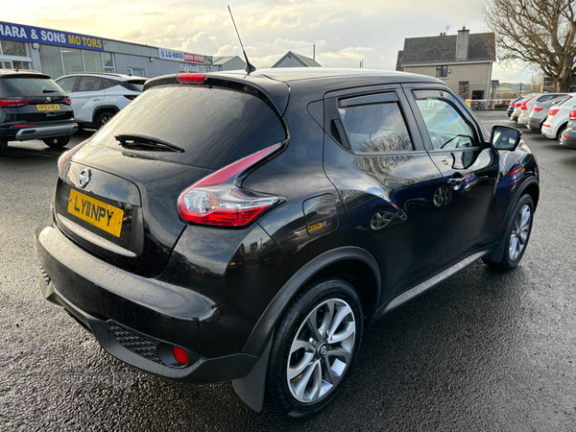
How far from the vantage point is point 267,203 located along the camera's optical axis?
1858 millimetres

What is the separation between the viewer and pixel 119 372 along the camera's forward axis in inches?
101

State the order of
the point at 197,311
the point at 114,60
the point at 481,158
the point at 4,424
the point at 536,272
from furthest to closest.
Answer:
the point at 114,60, the point at 536,272, the point at 481,158, the point at 4,424, the point at 197,311

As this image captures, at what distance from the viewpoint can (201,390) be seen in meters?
2.44

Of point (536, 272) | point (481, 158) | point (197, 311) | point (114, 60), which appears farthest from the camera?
point (114, 60)

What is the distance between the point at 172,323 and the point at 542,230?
4907mm

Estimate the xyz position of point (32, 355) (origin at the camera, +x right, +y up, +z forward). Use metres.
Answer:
(-1.55, -0.85, 2.66)

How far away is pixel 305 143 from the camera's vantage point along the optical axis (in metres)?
2.11

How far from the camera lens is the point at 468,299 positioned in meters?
3.56

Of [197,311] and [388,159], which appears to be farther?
[388,159]

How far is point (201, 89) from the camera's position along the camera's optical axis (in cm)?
235

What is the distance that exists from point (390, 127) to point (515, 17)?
37015mm

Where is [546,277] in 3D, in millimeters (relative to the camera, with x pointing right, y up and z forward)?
(2320, -555, 3936)

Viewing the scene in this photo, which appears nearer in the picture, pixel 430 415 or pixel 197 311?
pixel 197 311

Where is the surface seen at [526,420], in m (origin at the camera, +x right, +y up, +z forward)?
(1.23, -1.05, 2.26)

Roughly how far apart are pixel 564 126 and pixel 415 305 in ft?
41.1

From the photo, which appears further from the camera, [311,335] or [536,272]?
[536,272]

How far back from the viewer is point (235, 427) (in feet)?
7.14

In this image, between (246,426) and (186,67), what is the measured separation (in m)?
36.4

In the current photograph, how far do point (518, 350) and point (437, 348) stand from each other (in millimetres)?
529

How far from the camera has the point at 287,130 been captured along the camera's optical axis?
6.82 feet

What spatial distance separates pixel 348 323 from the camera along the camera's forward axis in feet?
7.70

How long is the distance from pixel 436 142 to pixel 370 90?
67 cm
